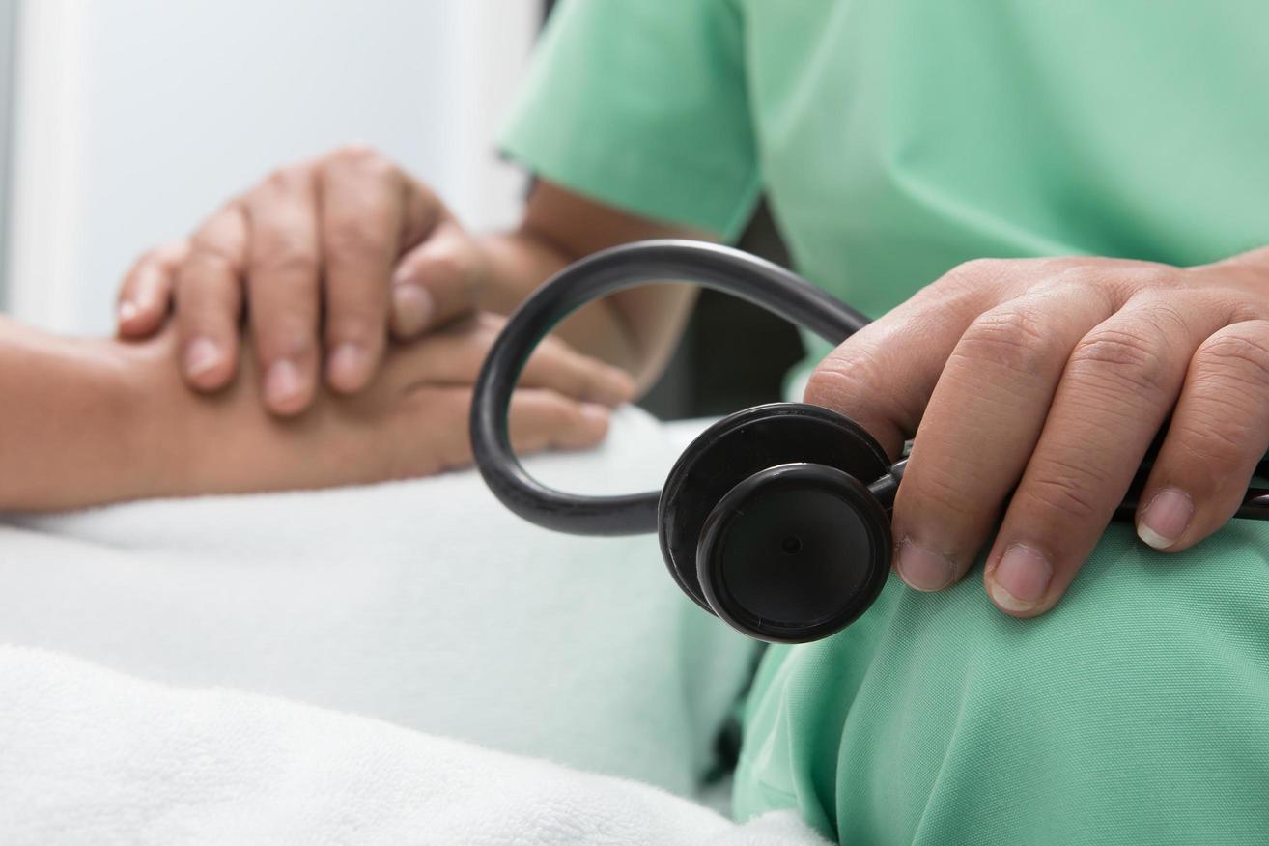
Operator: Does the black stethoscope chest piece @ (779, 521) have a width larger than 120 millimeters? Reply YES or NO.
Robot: NO.
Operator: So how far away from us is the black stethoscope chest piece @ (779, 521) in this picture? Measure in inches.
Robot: That's 11.8 inches.
